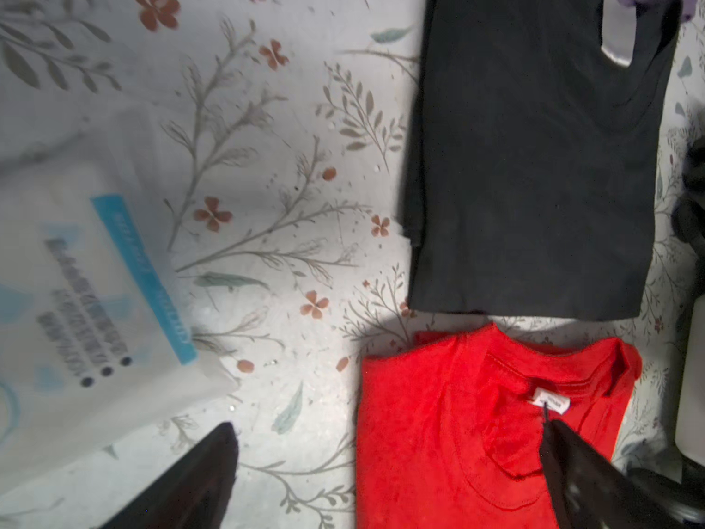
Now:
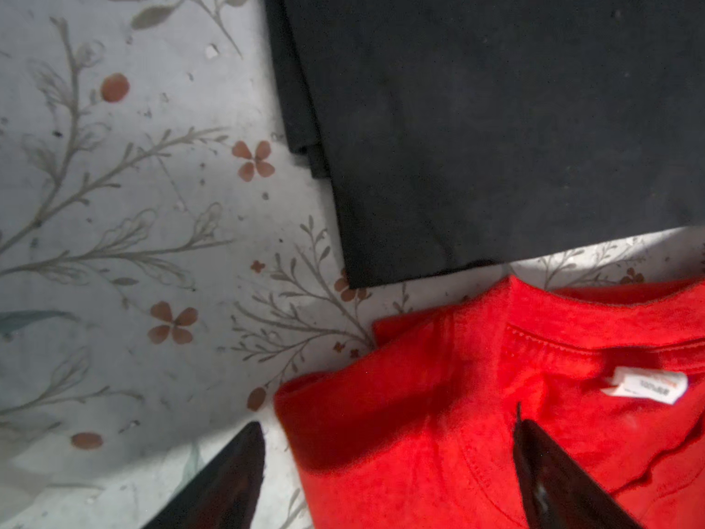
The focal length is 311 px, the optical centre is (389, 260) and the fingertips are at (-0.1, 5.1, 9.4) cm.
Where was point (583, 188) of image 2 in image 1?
[532, 284]
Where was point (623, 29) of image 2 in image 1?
[559, 214]
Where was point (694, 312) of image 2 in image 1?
[576, 366]
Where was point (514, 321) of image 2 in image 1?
[490, 349]
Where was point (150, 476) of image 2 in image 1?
[270, 400]
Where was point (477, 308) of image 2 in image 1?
[475, 337]
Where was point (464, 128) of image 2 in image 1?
[487, 241]
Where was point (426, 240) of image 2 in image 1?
[455, 292]
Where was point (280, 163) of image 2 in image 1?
[391, 231]
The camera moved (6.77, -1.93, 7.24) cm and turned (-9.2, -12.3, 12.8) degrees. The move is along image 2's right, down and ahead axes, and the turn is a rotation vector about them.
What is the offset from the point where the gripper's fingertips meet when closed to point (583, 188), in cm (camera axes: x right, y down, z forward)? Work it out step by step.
Match in image 1: (532, 284)
Lens distortion: small
Corrected for the turn = (532, 284) rotated by (9.2, 12.3, -12.8) degrees = (621, 189)
Shift in x = 621 − 583 = 38 px
Pixels from centre = 621 − 389 = 232 px
Depth = (focal length × move right − pixels from centre × move ahead) ÷ shift = (311 × 6.77 − 232 × 7.24) ÷ 38 = (2105.47 − 1679.68) ÷ 38 = 425.79 ÷ 38 = 11.2 cm
Right of the camera ≈ 7.0 cm
Down from the camera ≈ -2.4 cm
Offset = (right, down, depth) − fingertips = (7.0, -2.4, 11.2) − (-0.1, 5.1, 9.4) = (7.1, -7.5, 1.8) cm
Between the fingers? no
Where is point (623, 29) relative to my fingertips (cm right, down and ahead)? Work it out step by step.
Match in image 1: (559, 214)
Lens distortion: small, but non-square pixels can throw off triangulation
Depth by eye ≈ 10.3 cm
Right of the camera ≈ 7.8 cm
Down from the camera ≈ -7.2 cm
Offset = (right, down, depth) − fingertips = (7.8, -7.2, 10.3) − (-0.1, 5.1, 9.4) = (7.9, -12.3, 0.9) cm
Between the fingers? no
